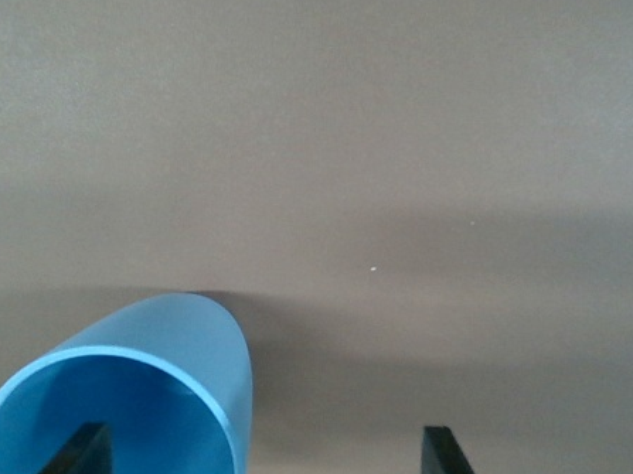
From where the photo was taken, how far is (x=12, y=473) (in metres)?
0.168

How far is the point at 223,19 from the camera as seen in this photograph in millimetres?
236

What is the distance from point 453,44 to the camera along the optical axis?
0.236 metres

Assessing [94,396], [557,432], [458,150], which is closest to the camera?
[94,396]

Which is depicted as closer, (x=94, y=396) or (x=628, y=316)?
(x=94, y=396)

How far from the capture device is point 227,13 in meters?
0.236

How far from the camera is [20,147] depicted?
24.6 centimetres

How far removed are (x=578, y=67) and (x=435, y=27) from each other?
0.064 metres

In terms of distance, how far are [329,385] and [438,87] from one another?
14.6 centimetres

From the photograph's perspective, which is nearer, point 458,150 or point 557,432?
point 458,150

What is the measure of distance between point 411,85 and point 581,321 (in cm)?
13.4

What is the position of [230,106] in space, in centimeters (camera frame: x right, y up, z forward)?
(-3.8, 5.8, 24.2)

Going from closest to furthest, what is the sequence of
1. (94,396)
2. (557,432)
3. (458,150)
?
(94,396) < (458,150) < (557,432)

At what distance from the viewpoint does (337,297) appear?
0.255 meters

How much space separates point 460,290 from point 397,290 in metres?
0.029

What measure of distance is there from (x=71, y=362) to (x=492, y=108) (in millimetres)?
202

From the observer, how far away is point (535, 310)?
10.02 inches

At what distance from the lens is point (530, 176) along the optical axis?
0.803ft

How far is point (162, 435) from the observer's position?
23.6 centimetres

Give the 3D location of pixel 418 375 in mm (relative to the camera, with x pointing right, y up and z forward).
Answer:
(48, -66, 261)

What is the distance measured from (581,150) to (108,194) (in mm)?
213

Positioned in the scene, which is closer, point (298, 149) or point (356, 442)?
point (298, 149)

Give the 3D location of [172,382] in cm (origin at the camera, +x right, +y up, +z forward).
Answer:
(-7.0, -7.1, 26.4)
